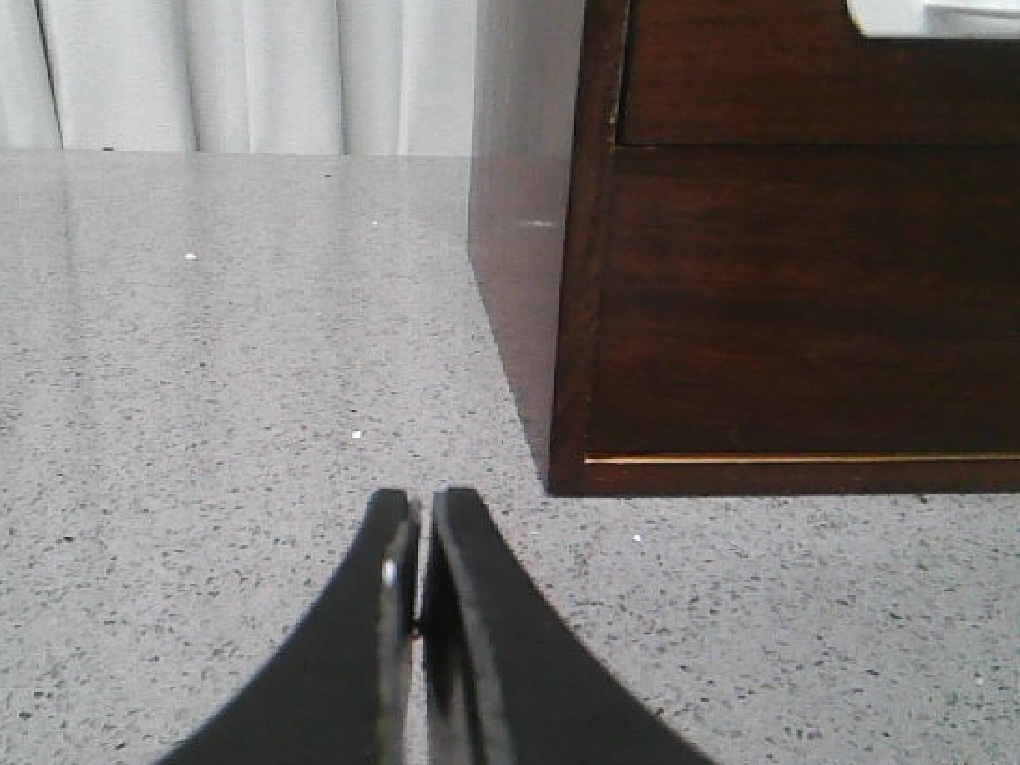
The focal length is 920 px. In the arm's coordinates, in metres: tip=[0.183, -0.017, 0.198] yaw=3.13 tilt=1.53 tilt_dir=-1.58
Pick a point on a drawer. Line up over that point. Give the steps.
Drawer: at (797, 51)
Going straight down, the gripper lands: below the picture
Offset right in the picture ≈ 0.104 m
Offset up in the picture ≈ 0.166 m
Picture right, in the arm's axes = (cos(yaw), sin(yaw)) = (cos(3.13), sin(3.13)) = (-1.000, 0.012)
Picture up, in the arm's axes = (-sin(yaw), cos(yaw)) = (-0.012, -1.000)
Move = offset right × picture right + offset up × picture up = 0.104 × (-1.000, 0.012) + 0.166 × (-0.012, -1.000) = (-0.106, -0.165) m
Goal = tip + move = (0.183, -0.017) + (-0.106, -0.165) = (0.077, -0.182) m
Distance to move = √((-0.106)² + (-0.165)²) = 0.196 m
Already lined up (within 0.02 m)? 0.196 ≥ 0.02, so no
